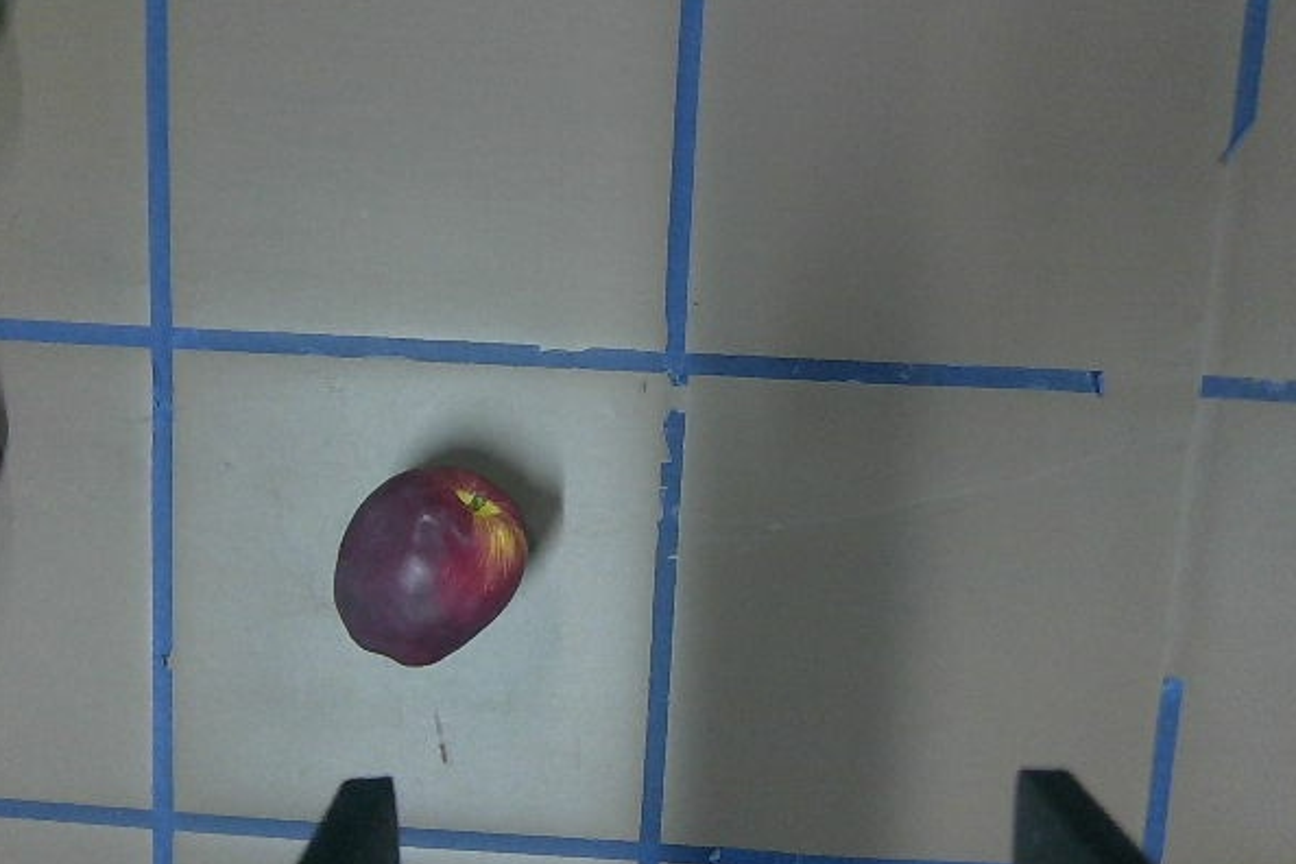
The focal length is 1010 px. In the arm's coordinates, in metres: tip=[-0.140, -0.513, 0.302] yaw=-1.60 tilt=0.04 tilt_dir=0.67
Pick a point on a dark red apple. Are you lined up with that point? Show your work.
Dark red apple: pixel (426, 561)
Going straight down, the gripper lands at: (670, 499)
Gap right in the picture ≈ -0.101 m
Gap up in the picture ≈ -0.014 m
Picture right, in the arm's axes = (cos(yaw), sin(yaw)) = (cos(-1.60), sin(-1.60)) = (-0.029, -1.000)
Picture up, in the arm's axes = (-sin(yaw), cos(yaw)) = (1.000, -0.029)
Move = gap right · picture right + gap up · picture up = -0.101 · (-0.029, -1.000) + (-0.014) · (1.000, -0.029) = (-0.011, 0.101) m
Goal = tip + move = (-0.140, -0.513) + (-0.011, 0.101) = (-0.151, -0.412) m
Distance to move = √((-0.011)² + 0.101²) = 0.102 m
Lined up (within 0.02 m)? 0.102 ≥ 0.02, so no
